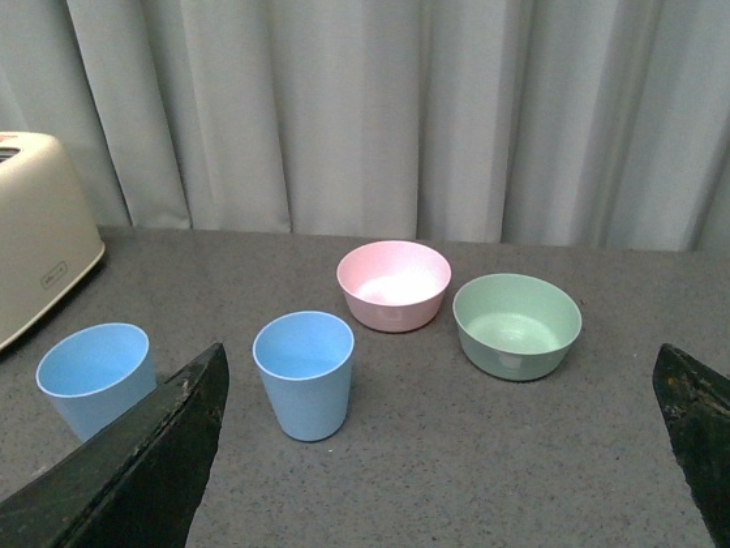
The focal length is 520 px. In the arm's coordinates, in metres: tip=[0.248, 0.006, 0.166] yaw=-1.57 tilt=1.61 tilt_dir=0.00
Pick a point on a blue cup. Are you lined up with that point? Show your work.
Blue cup: pixel (304, 349)
Where the gripper would land if lowered straight down: below the image
Gap right in the image ≈ -0.085 m
Gap up in the image ≈ 0.263 m
Image right, in the arm's axes = (cos(yaw), sin(yaw)) = (cos(-1.57), sin(-1.57)) = (0.001, -1.000)
Image up, in the arm's axes = (-sin(yaw), cos(yaw)) = (1.000, 0.001)
Move = gap right × image right + gap up × image up = -0.085 × (0.001, -1.000) + 0.263 × (1.000, 0.001) = (0.263, 0.085) m
Target = tip + move = (0.248, 0.006) + (0.263, 0.085) = (0.511, 0.091) m
Distance to move = √(0.263² + 0.085²) = 0.276 m
Lined up (within 0.02 m)? 0.276 ≥ 0.02, so no
